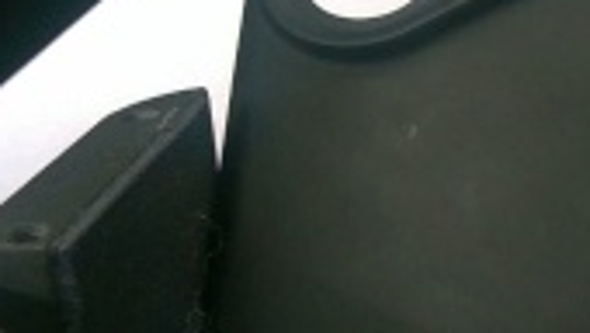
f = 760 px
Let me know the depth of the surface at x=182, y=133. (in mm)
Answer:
The depth is 86 millimeters.
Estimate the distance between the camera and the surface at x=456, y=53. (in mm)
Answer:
I'd say 92 millimeters.
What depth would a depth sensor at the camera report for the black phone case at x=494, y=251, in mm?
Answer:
Looks like 83 millimeters.
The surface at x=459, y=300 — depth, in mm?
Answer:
82 millimeters.
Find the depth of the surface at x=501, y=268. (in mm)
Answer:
I'd estimate 82 millimeters.
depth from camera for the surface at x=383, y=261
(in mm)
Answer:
Its depth is about 85 millimeters.
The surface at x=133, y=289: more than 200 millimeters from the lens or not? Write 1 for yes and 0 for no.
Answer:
0
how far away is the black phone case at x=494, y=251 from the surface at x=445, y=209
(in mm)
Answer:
About 7 millimeters.
